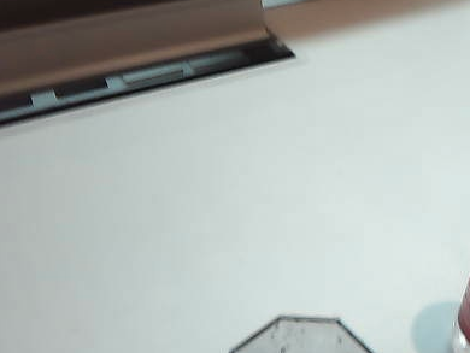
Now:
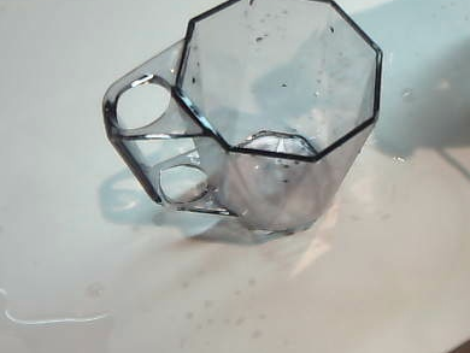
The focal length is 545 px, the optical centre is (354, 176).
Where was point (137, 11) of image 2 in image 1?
[183, 317]
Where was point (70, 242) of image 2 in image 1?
out of view
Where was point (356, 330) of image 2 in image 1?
out of view
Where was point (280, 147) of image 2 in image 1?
out of view
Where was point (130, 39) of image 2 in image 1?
[177, 343]
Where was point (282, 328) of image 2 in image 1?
out of view
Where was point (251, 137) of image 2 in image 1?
out of view
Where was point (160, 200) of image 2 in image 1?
out of view
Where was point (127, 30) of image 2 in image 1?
[174, 336]
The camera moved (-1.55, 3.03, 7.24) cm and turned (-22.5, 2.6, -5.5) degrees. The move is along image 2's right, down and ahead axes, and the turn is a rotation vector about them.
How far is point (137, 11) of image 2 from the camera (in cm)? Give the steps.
In image 1: (183, 317)
Lens distortion: small
With the camera's turn undone = (183, 317) rotated by (22.5, -2.6, 5.5) degrees = (156, 82)
Shift in y = 82 − 11 = 71 px
Pixels from centre = 82 − 176 = -94 px
Depth = (focal length × move down − pixels from centre × move ahead) / shift = (545 × 3.03 − (-94) × 7.24) / 71 = (1651.35 − (-680.56)) / 71 = 2331.91 / 71 = 32.8 cm
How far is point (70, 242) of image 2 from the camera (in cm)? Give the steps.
In image 1: out of view, so can't triangulate
Depth ≈ 27.0 cm
